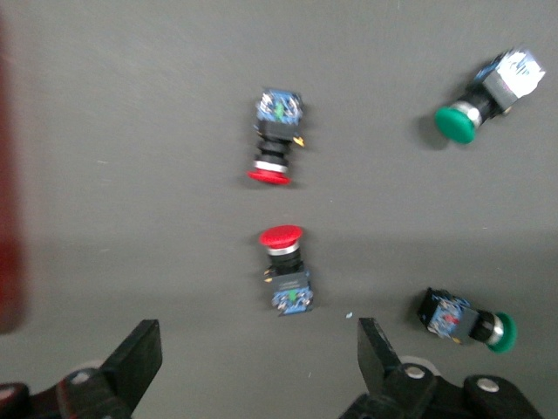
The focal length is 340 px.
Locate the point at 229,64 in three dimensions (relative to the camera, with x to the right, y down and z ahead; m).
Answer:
(-0.046, -0.130, 0.295)

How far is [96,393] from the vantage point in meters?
0.10

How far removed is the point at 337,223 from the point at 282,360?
155 millimetres

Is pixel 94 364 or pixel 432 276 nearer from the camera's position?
pixel 432 276

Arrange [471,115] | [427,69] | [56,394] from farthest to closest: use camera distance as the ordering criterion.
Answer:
[427,69]
[471,115]
[56,394]

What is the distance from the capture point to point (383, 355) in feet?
0.39

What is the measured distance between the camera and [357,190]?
314mm

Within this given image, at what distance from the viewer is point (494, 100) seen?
0.27m

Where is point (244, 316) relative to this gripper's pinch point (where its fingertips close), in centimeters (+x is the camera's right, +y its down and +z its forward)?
(-2.7, 4.2, 17.7)

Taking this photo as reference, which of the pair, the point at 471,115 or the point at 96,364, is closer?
the point at 471,115

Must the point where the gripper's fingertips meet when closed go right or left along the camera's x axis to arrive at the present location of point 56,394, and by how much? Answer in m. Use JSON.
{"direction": "left", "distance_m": 0.057}

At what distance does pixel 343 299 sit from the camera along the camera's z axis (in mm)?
335

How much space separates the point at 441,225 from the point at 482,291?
0.269 feet

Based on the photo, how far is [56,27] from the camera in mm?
291

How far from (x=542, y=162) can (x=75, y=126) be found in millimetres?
429

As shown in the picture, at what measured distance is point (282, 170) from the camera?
0.29m

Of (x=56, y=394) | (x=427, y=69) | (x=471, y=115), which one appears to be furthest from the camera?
(x=427, y=69)

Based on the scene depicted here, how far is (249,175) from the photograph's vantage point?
0.29 m

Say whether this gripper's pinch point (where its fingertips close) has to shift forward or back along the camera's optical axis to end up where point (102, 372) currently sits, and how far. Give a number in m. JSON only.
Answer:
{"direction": "back", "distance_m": 0.054}

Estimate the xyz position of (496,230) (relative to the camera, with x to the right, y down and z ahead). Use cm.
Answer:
(20.5, 1.7, 31.9)

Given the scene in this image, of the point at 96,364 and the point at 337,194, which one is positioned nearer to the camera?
the point at 337,194

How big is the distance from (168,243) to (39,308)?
6.08 inches

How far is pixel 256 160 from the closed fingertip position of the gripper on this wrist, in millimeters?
164

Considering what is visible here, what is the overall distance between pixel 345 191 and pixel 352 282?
0.09 m

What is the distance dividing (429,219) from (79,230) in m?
0.34

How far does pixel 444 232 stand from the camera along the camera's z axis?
321 millimetres

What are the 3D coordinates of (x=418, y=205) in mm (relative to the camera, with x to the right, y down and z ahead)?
(129, -7, 316)
